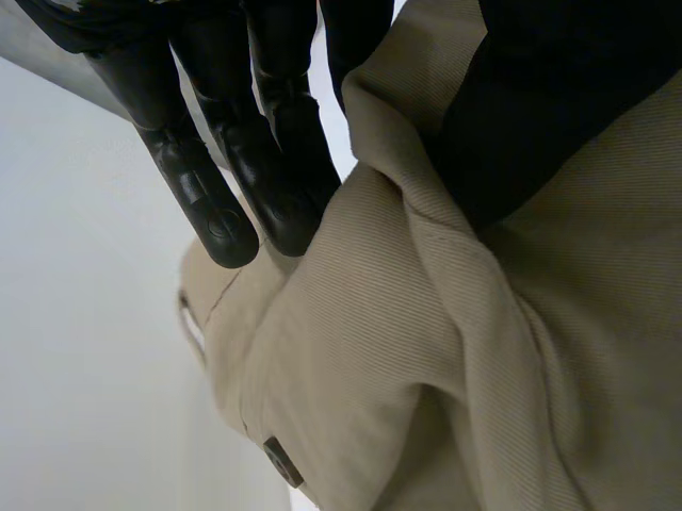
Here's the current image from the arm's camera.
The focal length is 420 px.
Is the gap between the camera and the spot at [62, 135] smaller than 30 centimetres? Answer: nope
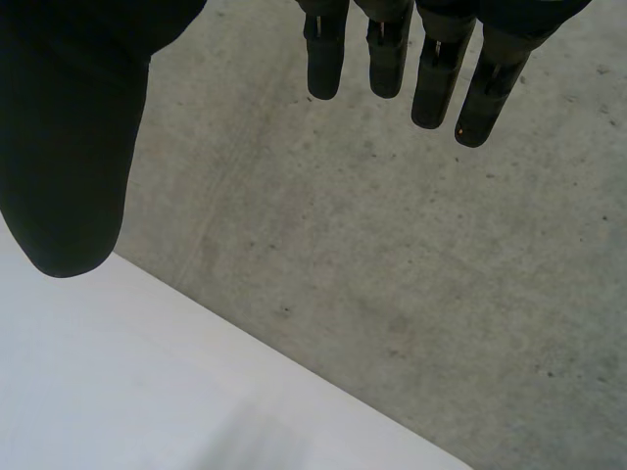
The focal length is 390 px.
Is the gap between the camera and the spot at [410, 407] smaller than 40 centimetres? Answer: nope
